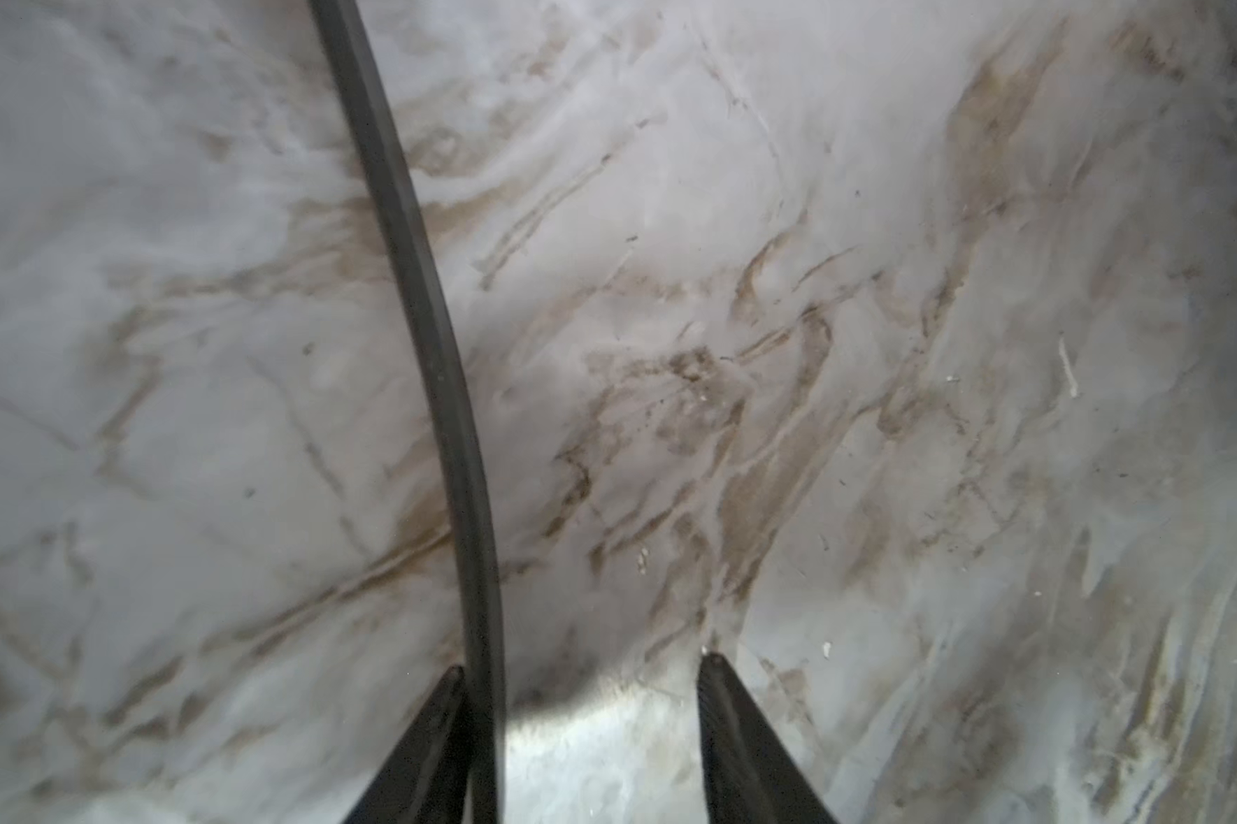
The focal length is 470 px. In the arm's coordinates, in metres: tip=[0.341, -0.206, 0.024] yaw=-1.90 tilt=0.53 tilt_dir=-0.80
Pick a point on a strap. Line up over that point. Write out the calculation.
Strap: at (415, 276)
Spot straight below the gripper: (560, 669)
Offset right in the picture ≈ -0.030 m
Offset up in the picture ≈ 0.078 m
Picture right, in the arm's axes = (cos(yaw), sin(yaw)) = (cos(-1.90), sin(-1.90)) = (-0.323, -0.946)
Picture up, in the arm's axes = (-sin(yaw), cos(yaw)) = (0.946, -0.323)
Move = offset right · picture right + offset up · picture up = -0.030 · (-0.323, -0.946) + 0.078 · (0.946, -0.323) = (0.083, 0.003) m
Goal = tip + move = (0.341, -0.206) + (0.083, 0.003) = (0.424, -0.203) m
Length of the move = √(0.083² + 0.003²) = 0.083 m
Already lined up (within 0.02 m)? 0.083 ≥ 0.02, so no
